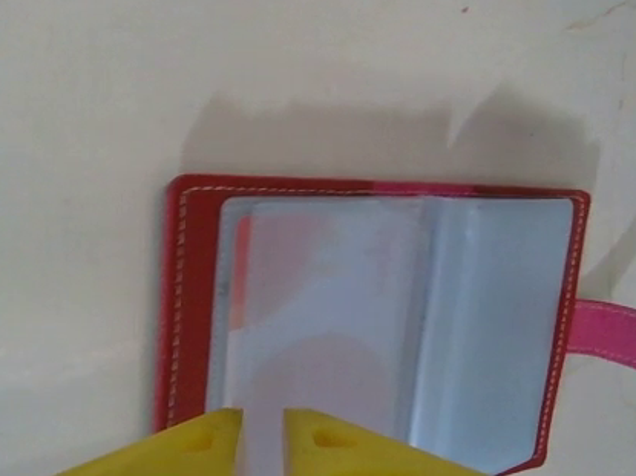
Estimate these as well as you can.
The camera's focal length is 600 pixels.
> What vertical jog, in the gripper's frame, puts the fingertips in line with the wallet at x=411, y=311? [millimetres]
Down 26mm.
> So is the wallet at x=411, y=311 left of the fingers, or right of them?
Right.
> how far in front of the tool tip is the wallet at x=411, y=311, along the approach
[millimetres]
About 72mm.
